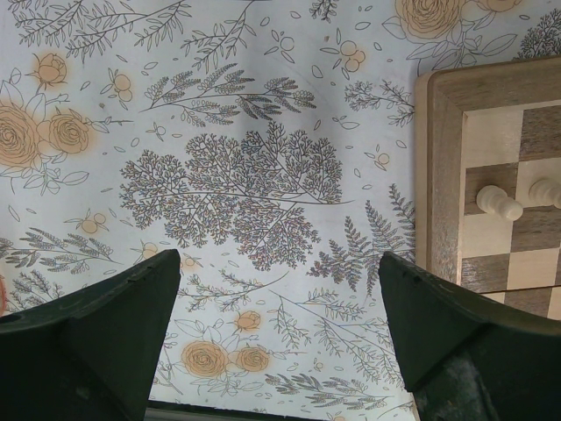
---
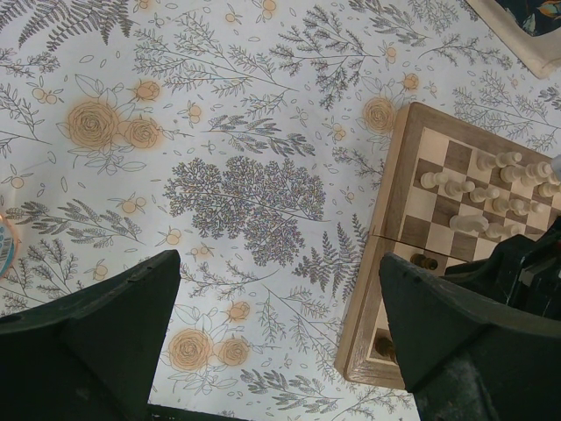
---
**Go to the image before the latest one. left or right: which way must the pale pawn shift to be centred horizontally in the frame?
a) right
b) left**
b

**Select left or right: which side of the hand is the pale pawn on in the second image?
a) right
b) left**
a

